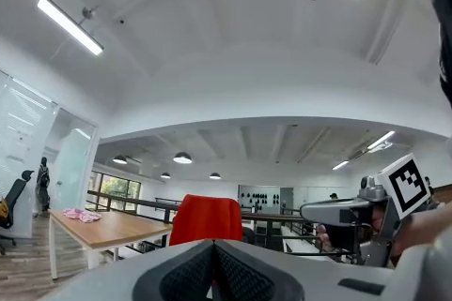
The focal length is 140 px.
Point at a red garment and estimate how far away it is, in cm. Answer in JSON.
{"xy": [206, 218], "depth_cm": 68.2}
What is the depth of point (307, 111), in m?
1.555
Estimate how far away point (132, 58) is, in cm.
225.0
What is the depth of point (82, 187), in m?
2.333
